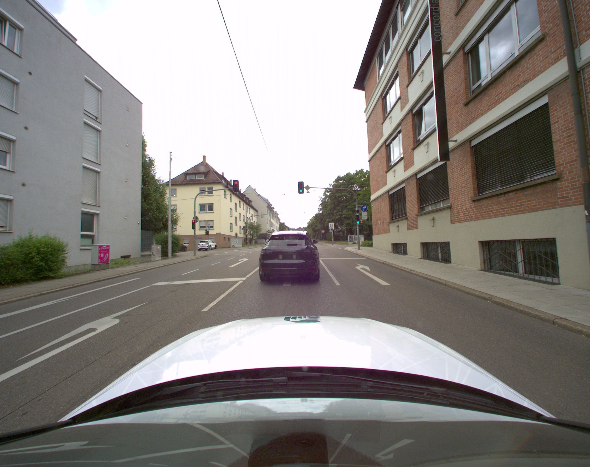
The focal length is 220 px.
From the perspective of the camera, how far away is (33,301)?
6.22 meters

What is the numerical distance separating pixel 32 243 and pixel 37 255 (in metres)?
0.55

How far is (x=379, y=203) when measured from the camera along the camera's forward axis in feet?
58.7

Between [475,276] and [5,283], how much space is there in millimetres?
16198

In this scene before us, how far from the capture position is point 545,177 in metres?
5.70

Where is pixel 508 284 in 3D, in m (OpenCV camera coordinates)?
(5.42, 1.34, 5.71)

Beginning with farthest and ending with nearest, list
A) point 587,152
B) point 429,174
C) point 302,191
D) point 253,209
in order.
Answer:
point 253,209
point 302,191
point 429,174
point 587,152

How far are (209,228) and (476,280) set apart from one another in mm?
30635

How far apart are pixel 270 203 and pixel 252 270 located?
2707 inches

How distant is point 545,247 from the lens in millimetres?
5861

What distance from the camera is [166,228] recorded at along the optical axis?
21307mm

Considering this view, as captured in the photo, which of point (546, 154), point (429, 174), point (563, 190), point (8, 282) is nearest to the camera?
point (563, 190)

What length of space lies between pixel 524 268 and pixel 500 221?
1.55 metres

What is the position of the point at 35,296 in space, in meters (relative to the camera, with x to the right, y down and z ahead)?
(-8.19, 1.95, 6.86)

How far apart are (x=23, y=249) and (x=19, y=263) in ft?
1.82

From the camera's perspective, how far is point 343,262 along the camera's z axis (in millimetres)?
11906

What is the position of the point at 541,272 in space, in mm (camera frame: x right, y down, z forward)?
(6787, 1123, 6186)

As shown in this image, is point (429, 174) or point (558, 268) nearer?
point (558, 268)

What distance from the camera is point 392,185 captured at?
1528 cm

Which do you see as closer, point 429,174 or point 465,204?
point 465,204

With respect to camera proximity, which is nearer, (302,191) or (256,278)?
(256,278)

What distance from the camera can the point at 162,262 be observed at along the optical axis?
48.8 feet

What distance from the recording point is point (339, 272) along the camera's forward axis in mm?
8741
